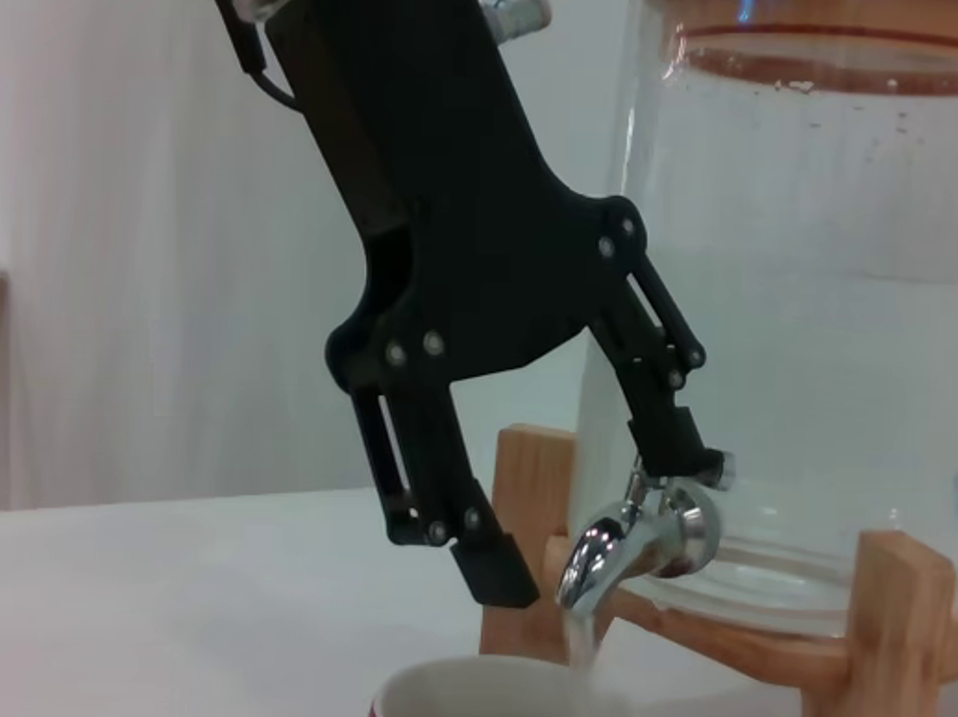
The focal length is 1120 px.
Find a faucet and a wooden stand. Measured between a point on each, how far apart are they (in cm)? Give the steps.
Faucet: pixel (631, 540), depth: about 34.5 cm
Wooden stand: pixel (870, 680), depth: about 34.7 cm
Gap in the image plane: about 8.5 cm
Depth gap = 34.7 - 34.5 = 0.2 cm
Straight-line distance = sqrt(gap in the image plane^2 + depth gap^2) = sqrt(8.5^2 + 0.2^2) = 8.5 cm
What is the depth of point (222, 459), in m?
1.15
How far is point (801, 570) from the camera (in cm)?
37.1
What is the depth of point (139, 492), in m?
1.32
